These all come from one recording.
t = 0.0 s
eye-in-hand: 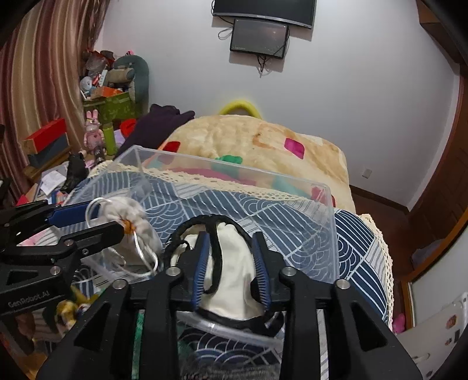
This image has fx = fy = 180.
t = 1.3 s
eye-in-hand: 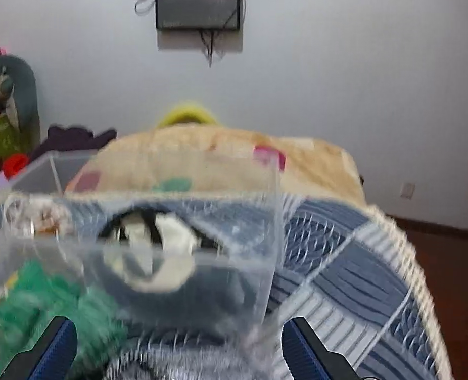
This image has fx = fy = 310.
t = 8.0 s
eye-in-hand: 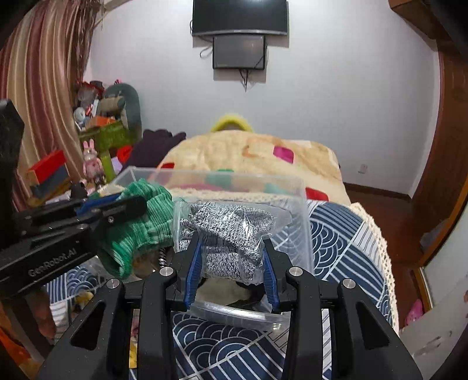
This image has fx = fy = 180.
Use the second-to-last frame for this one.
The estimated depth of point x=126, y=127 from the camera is 162.2 centimeters.
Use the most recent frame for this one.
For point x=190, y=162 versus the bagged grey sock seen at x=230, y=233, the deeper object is point x=190, y=162.
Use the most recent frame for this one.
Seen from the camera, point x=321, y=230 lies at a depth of 20.9 centimeters.
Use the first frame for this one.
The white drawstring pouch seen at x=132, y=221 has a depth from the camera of 14.6 centimeters.
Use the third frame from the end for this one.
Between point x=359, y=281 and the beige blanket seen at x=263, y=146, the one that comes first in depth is point x=359, y=281.
